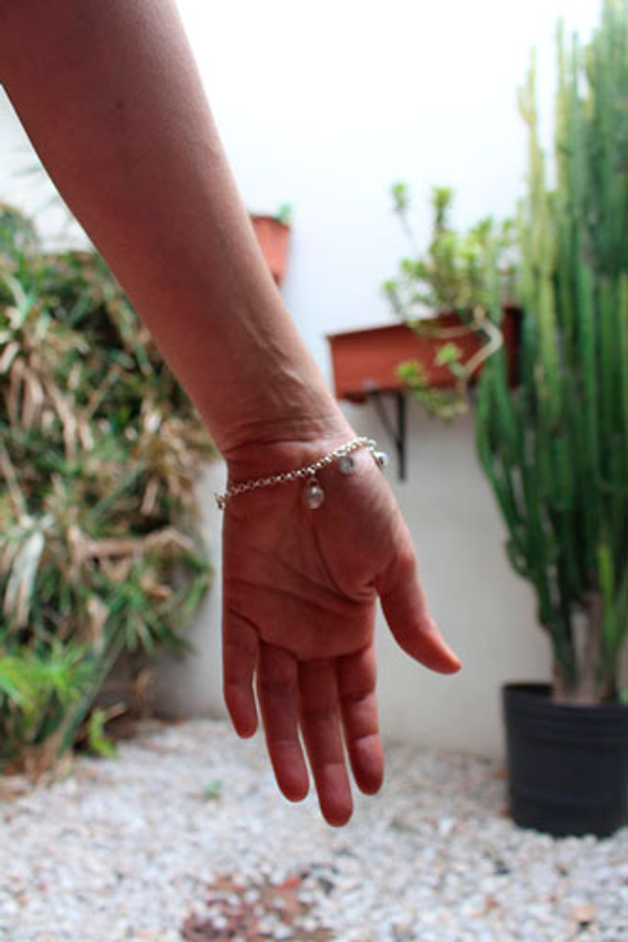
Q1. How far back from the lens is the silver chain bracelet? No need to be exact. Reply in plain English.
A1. Its depth is about 0.54 m.

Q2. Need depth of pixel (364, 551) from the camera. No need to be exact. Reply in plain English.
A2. It's roughly 0.54 m from the lens.

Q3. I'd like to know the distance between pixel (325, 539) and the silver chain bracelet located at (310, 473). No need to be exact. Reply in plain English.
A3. I'd say 0.03 m.

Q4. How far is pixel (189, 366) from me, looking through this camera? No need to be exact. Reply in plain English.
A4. Depth: 0.52 m.

